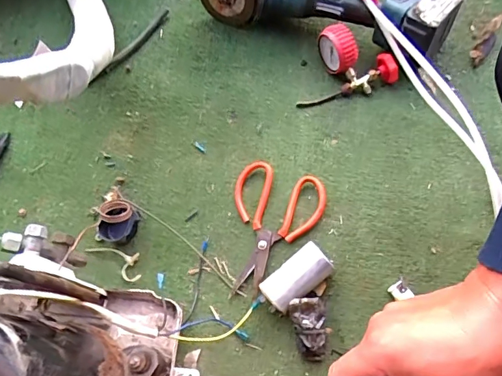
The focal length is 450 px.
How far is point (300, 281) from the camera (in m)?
0.567
